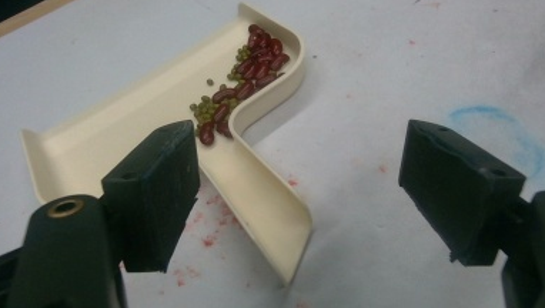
Prompt: Find the real distance, not the image one, between pixel x=67, y=151 and the handle located at x=267, y=204. I need it in m. Answer in JSON.
Response: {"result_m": 0.146}

Prompt: I want to know how far pixel x=207, y=178 is from the camera. I need it in m. Answer in JSON.
Response: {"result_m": 0.173}

Prompt: Please give distance of pixel x=377, y=119 from pixel x=368, y=109. I need it in m. Answer in JSON.
Response: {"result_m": 0.009}

Prompt: closer one? pixel x=236, y=275 / pixel x=166, y=29
Answer in JSON.
Response: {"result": "pixel x=236, y=275"}

Prompt: I need to know if pixel x=368, y=109 is closer than 0.084 meters to the camera. Answer in JSON.
Response: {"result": false}

Prompt: what's the real distance pixel x=166, y=29 to pixel x=131, y=170
I need it in m. Answer in JSON.
Response: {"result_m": 0.229}

Prompt: Guess how far the handle located at x=267, y=204 is from the lens. I need it in m. Answer in JSON.
Response: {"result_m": 0.156}

